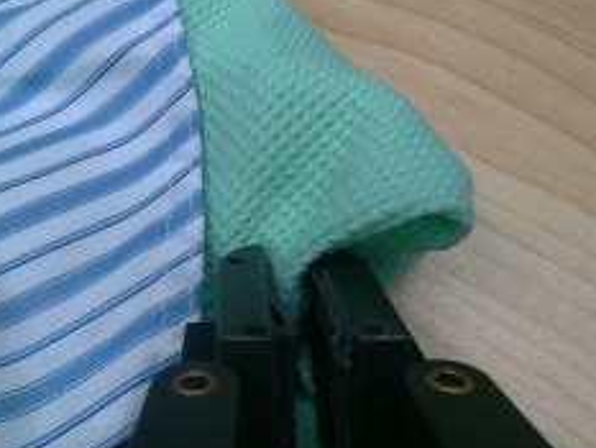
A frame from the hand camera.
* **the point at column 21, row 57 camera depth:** 111 millimeters.
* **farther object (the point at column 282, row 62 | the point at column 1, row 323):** The point at column 282, row 62.
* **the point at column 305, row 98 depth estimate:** 102 millimeters.
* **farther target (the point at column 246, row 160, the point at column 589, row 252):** The point at column 589, row 252.
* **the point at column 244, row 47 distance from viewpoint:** 116 millimeters.
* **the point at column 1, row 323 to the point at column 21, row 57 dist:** 58 millimeters.
